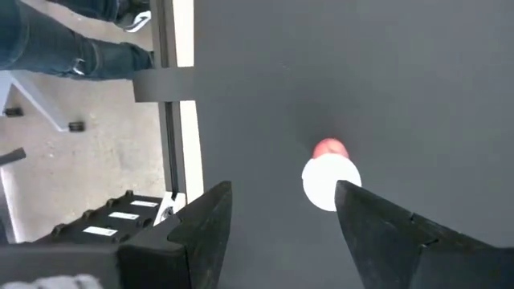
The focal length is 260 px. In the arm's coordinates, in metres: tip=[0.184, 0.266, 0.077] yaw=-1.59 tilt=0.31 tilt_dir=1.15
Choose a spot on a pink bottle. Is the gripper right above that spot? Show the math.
Pink bottle: at (329, 178)
Spot straight below the gripper: (305, 145)
Error right in the picture ~ 0.018 m
Error up in the picture ~ -0.001 m
Picture right, in the arm's axes = (cos(yaw), sin(yaw)) = (cos(-1.59), sin(-1.59)) = (-0.019, -1.000)
Picture up, in the arm's axes = (-sin(yaw), cos(yaw)) = (1.000, -0.019)
Move = error right * picture right + error up * picture up = 0.018 * (-0.019, -1.000) + (-0.001) * (1.000, -0.019) = (-0.001, -0.018) m
Target = tip + move = (0.184, 0.266) + (-0.001, -0.018) = (0.183, 0.248) m
Length of the move = sqrt((-0.001)**2 + (-0.018)**2) = 0.018 m
Lined up (within 0.02 m)? 0.018 < 0.02, so yes
